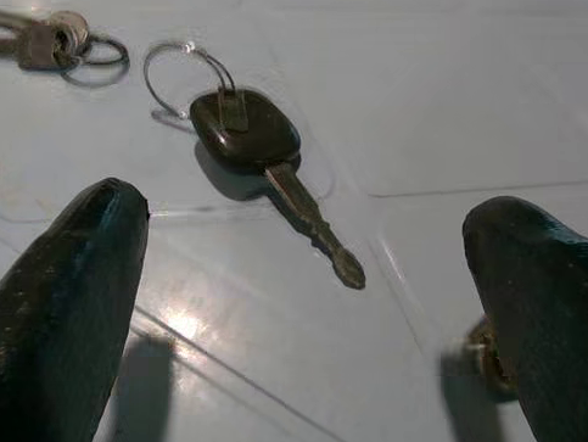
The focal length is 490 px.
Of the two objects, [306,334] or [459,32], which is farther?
[459,32]

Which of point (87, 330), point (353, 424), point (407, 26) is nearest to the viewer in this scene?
point (87, 330)

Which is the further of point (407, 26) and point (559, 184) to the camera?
point (407, 26)

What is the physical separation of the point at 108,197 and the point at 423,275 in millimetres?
99

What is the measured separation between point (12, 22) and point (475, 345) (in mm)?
210

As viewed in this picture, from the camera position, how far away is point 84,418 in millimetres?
72

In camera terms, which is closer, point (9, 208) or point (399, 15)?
point (9, 208)

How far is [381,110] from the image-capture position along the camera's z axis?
0.634ft

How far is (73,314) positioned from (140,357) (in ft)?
0.219

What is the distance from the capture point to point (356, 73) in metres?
0.205

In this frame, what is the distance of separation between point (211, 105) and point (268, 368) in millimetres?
86

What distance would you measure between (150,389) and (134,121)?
0.312ft

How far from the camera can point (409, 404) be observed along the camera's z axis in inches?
5.11

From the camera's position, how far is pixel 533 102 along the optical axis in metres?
0.208

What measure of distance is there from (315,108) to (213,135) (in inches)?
1.94

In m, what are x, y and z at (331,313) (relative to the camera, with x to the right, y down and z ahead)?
(0.011, 0.026, 0.142)

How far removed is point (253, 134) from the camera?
0.160 metres

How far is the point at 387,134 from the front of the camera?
0.608 feet

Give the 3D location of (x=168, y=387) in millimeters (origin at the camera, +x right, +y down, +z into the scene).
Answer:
(-31, 41, 125)

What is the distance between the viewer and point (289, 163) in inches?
6.46

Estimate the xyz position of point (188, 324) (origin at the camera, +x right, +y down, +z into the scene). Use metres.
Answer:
(-0.029, 0.028, 0.135)

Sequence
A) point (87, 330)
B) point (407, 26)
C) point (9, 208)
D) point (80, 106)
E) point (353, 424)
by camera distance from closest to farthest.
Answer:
point (87, 330) < point (353, 424) < point (9, 208) < point (80, 106) < point (407, 26)

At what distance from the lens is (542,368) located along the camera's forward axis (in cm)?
7.8
